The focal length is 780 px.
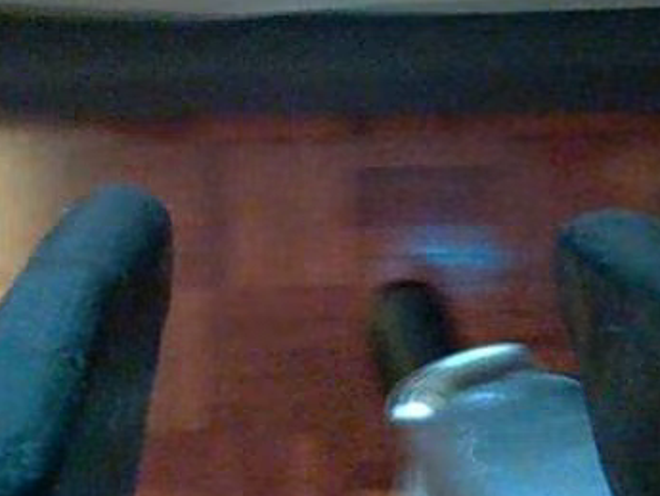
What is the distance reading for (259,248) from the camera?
668 millimetres

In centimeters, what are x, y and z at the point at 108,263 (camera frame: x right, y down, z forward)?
(-2.2, 0.1, 7.6)

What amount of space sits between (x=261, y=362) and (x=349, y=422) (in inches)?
3.59

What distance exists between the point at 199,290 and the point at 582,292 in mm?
592

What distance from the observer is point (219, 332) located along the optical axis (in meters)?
0.671

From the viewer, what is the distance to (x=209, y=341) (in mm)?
671

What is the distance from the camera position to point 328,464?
676 mm

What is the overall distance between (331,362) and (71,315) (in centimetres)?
61.3

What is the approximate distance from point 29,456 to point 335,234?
610 mm

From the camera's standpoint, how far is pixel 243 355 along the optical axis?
0.673 meters

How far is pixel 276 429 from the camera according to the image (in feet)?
2.217

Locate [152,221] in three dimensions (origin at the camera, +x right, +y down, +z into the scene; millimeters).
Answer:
(-21, -3, 91)

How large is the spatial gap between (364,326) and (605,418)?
58.1cm

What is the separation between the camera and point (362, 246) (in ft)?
2.183

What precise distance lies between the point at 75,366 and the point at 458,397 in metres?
0.275

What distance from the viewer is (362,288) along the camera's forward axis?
669 mm

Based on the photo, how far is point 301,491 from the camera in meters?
0.679

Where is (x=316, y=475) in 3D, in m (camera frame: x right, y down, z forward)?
(-0.013, 0.195, 0.677)
